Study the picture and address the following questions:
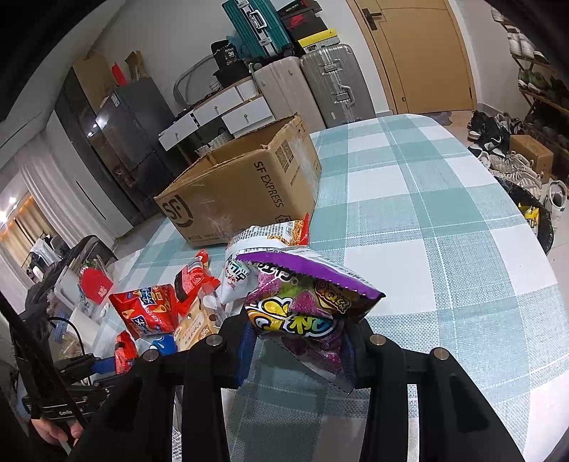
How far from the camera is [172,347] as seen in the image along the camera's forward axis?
201 millimetres

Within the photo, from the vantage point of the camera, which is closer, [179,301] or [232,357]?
[232,357]

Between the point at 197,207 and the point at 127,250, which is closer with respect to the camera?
the point at 197,207

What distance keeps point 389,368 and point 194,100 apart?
2.478 meters

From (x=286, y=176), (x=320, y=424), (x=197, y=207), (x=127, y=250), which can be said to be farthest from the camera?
(x=127, y=250)

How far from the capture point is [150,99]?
153.0cm

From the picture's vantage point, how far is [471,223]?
0.579 feet

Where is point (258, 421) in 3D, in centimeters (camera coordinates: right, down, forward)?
(-3.0, 14.3, 13.3)

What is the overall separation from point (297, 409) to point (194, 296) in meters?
0.178

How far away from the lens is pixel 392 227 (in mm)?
220

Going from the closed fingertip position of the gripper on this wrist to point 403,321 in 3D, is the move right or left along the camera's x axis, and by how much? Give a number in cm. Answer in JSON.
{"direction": "right", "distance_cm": 8.5}

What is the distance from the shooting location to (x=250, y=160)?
202mm

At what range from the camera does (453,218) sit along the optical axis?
0.627 ft

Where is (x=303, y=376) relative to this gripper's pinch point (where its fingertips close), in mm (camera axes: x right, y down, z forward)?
(6, 67, 22)

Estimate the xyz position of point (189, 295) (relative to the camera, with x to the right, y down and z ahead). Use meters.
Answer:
(-0.129, 0.060, 0.242)

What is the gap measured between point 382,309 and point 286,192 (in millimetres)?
147

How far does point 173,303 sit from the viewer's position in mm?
261

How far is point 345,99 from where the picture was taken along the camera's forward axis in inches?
48.84

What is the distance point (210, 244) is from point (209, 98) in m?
1.643

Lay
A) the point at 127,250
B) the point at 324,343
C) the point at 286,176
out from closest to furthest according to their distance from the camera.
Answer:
1. the point at 324,343
2. the point at 286,176
3. the point at 127,250

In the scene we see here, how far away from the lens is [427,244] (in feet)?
0.615

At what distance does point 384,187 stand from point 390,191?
0.047 feet

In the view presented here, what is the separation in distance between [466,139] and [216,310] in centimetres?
178.3

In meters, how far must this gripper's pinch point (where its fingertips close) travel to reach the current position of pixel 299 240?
0.101

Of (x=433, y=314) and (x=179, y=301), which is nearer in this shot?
(x=433, y=314)

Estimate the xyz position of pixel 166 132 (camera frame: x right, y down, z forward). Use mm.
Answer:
(-1155, -1029, 1532)

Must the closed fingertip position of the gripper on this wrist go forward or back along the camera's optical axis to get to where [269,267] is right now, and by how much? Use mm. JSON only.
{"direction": "back", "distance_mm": 28}
